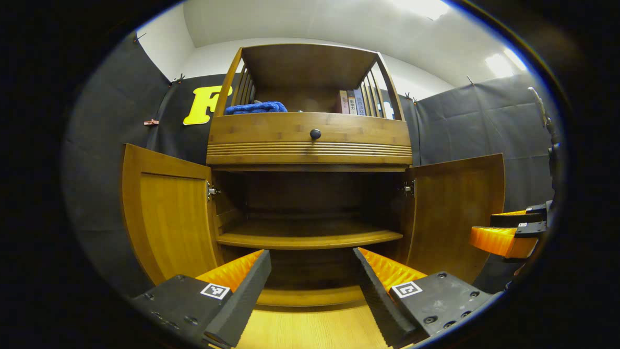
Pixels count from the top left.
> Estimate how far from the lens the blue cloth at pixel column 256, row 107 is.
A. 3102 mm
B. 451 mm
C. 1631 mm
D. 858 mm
B
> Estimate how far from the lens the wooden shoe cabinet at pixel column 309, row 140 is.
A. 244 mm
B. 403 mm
B
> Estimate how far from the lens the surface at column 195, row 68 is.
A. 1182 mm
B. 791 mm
B
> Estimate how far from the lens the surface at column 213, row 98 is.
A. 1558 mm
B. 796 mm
B
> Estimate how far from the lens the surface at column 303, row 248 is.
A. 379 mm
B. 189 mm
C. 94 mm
A
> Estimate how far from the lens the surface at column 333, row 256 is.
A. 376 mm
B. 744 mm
B
